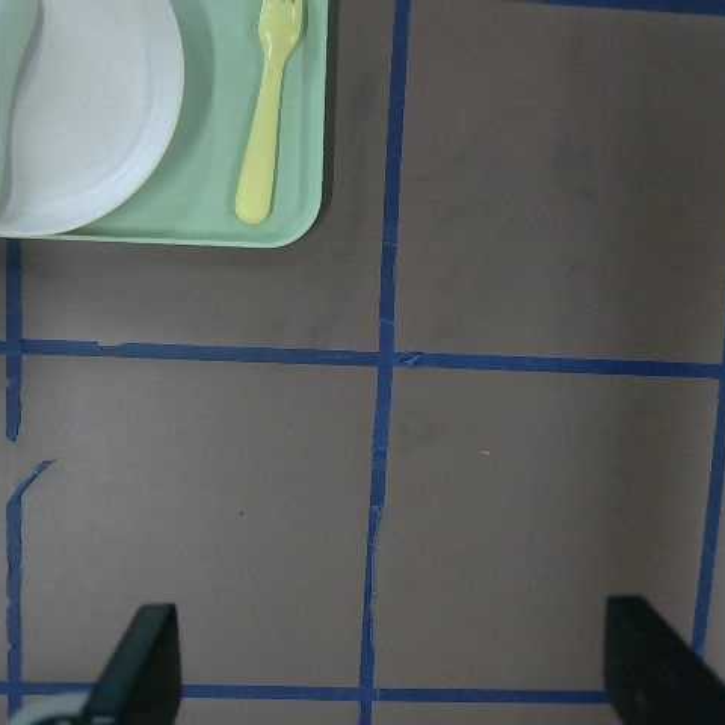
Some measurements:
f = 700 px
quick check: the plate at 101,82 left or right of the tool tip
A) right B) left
B
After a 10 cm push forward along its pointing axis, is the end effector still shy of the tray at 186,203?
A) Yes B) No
A
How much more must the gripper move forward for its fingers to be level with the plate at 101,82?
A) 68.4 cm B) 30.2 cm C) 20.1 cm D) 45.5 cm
B
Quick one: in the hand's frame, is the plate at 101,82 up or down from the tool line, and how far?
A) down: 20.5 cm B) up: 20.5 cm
B
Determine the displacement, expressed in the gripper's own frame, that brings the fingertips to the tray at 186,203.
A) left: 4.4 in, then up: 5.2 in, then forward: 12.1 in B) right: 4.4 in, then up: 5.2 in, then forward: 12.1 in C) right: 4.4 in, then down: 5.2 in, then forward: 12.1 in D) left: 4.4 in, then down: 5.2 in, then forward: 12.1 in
A
